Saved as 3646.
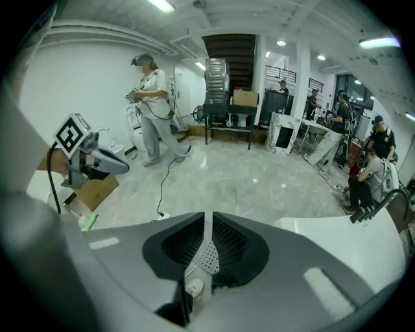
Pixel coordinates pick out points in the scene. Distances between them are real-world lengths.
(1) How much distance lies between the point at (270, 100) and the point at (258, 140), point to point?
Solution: Approx. 1.03 m
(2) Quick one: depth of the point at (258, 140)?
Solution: Approx. 2.22 m
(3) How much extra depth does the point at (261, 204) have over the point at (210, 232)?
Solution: Approx. 0.21 m
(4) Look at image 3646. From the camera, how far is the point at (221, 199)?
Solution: Approx. 0.99 m
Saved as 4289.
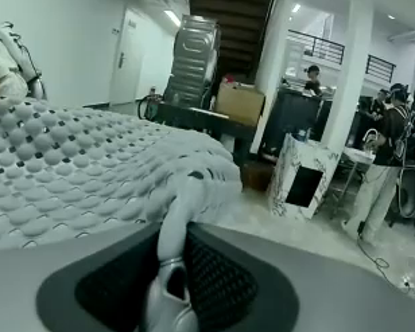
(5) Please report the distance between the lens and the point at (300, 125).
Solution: Approx. 2.51 m
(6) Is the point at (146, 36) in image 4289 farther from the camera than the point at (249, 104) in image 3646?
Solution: Yes
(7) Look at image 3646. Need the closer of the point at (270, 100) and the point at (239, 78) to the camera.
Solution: The point at (270, 100)
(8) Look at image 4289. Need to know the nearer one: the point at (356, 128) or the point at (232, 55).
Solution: The point at (356, 128)
